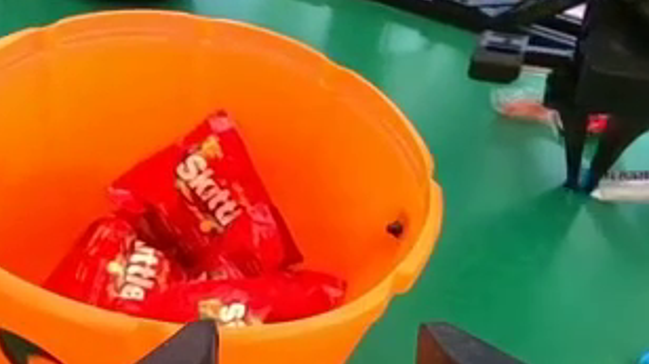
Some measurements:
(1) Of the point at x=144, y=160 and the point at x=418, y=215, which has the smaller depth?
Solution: The point at x=418, y=215 is nearer the lens.
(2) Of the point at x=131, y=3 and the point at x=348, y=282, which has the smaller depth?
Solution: The point at x=348, y=282 is nearer the lens.
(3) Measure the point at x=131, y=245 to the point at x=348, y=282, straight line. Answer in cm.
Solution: Estimated: 10.3 cm.
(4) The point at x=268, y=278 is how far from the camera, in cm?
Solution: Looks like 28.1 cm.
